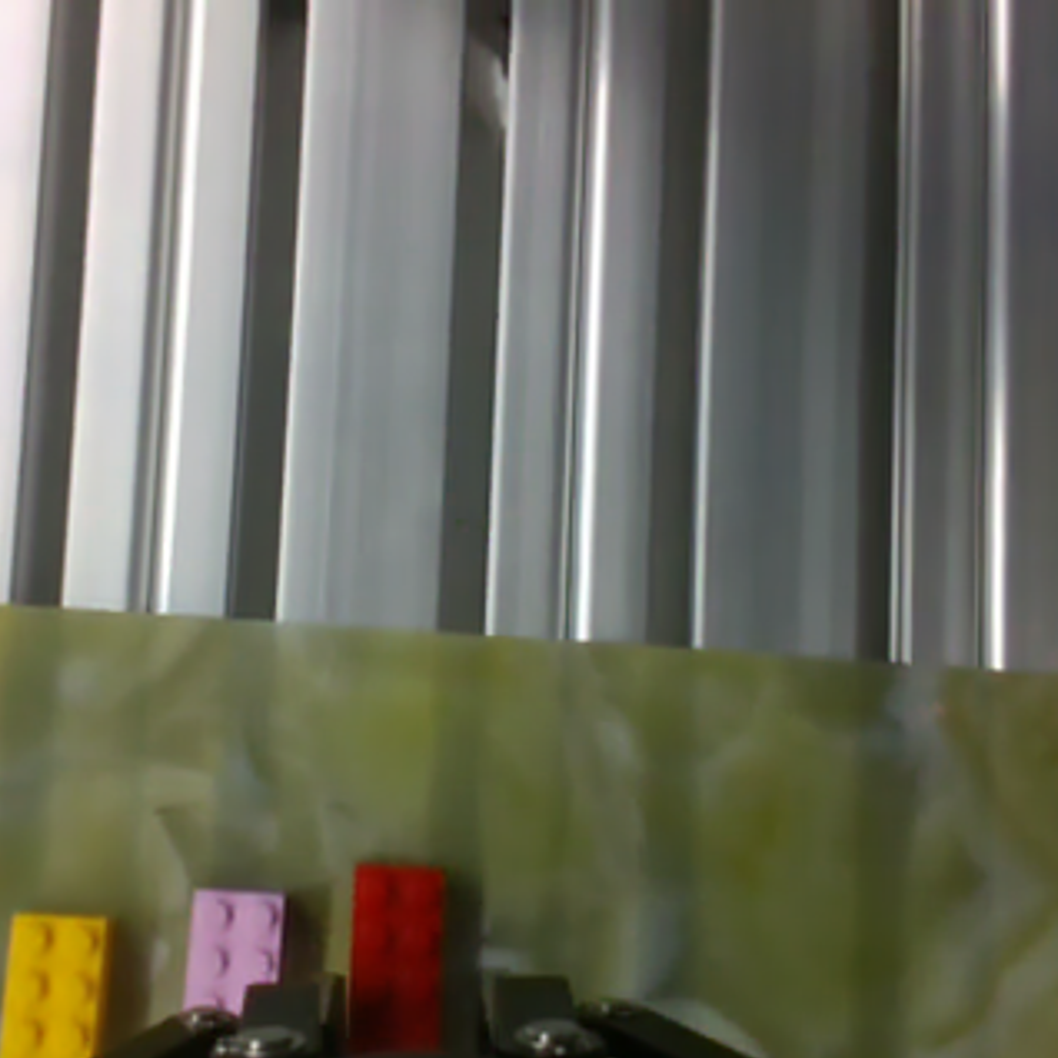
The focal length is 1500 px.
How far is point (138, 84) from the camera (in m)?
0.291
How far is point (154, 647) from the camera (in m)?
0.278
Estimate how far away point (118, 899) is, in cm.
27.2
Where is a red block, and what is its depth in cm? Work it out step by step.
Location: (397, 953)
Edge pixels: (351, 959), (440, 959)
Apparent span = 440 - 351 = 89 px
True span: about 1.6 cm
Distance = focal length * true span / apparent span = 1500 * 1.6 / 89 = 27.0 cm
